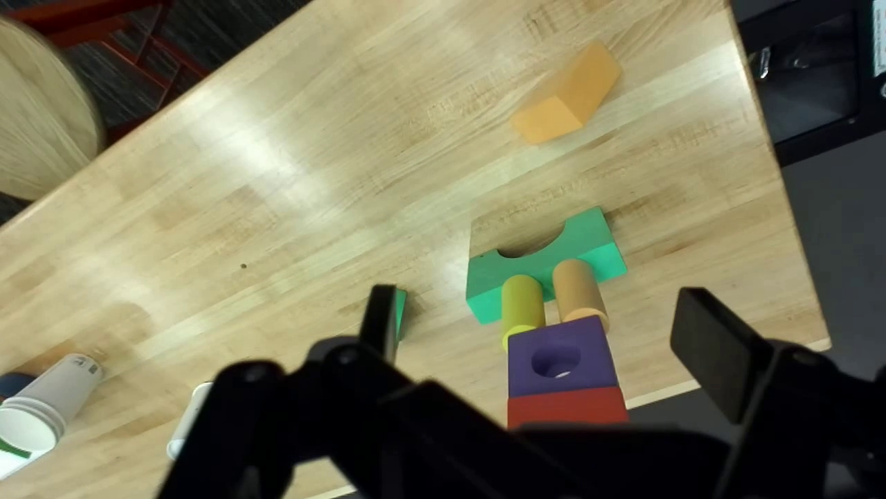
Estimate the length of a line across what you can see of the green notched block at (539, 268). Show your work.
Actual span ≈ 14.9 cm
Edges: (467, 297), (613, 239)
Span in the image = sqrt((613 - 467)^2 + (297 - 239)^2) = 157 px
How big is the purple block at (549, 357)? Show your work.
Actual span ≈ 7.6 cm
Edges: (508, 362), (609, 350)
Span in the image = sqrt((609 - 508)^2 + (362 - 350)^2) = 102 px
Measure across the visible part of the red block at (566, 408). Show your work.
Actual span ≈ 7.5 cm
Edges: (508, 415), (623, 403)
Span in the image = sqrt((623 - 508)^2 + (415 - 403)^2) = 116 px
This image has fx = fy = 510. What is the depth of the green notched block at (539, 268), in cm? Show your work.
Distance = focal length * actual span / span in the image = 510 * 14.9 / 157 = 48.4 cm
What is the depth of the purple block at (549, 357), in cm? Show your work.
Distance = focal length * actual span / span in the image = 510 * 7.6 / 102 = 38.0 cm
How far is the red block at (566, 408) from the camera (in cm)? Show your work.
Distance = focal length * actual span / span in the image = 510 * 7.5 / 116 = 33.0 cm
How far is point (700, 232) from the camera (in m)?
0.531
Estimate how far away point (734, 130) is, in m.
0.474
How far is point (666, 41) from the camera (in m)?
0.438
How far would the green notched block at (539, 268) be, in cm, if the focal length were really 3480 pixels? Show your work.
Distance = focal length * actual span / span in the image = 3480 * 14.9 / 157 = 330.3 cm
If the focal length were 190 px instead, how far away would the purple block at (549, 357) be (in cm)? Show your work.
Distance = focal length * actual span / span in the image = 190 * 7.6 / 102 = 14.2 cm
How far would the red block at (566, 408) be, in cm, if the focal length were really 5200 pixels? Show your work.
Distance = focal length * actual span / span in the image = 5200 * 7.5 / 116 = 336.2 cm
